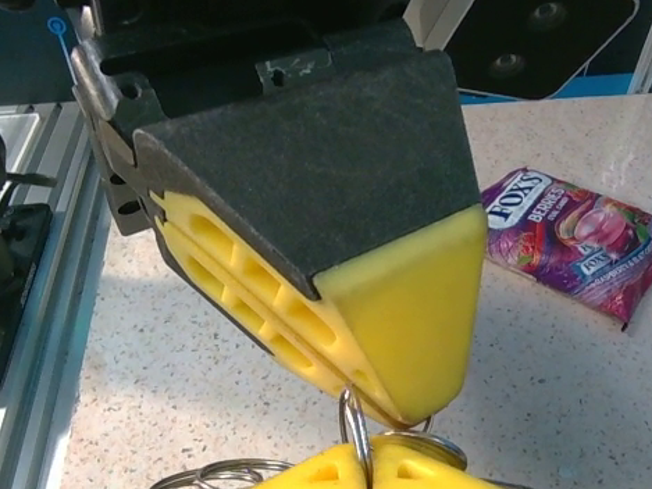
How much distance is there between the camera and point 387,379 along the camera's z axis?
0.09 metres

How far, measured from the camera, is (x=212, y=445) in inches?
12.47

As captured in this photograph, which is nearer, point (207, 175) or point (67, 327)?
point (207, 175)

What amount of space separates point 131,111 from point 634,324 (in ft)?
1.30

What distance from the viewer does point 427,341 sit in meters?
0.09

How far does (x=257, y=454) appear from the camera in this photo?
1.021ft

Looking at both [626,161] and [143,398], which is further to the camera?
[626,161]

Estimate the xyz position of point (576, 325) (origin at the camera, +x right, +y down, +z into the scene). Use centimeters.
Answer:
(18.2, 5.9, 38.2)

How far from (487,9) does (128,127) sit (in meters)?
0.09

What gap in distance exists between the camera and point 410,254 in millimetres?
87

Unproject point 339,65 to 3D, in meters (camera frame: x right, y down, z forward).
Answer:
(0.003, -0.033, 0.104)

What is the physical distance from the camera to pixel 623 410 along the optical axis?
32.6 centimetres

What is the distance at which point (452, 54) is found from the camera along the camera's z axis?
0.471ft

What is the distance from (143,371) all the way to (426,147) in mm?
314

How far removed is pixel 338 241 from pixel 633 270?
15.01 inches

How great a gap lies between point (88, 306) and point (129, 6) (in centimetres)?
35.4

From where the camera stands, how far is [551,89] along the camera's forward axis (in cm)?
16.3

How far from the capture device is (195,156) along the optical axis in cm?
8.2

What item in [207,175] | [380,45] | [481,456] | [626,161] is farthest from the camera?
[626,161]

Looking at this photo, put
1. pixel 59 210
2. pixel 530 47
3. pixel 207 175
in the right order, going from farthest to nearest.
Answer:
pixel 59 210 → pixel 530 47 → pixel 207 175

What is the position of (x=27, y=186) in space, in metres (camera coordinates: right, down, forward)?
(-0.274, -0.052, 0.521)

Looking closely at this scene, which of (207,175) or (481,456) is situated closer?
(207,175)

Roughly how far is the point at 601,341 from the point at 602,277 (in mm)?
48
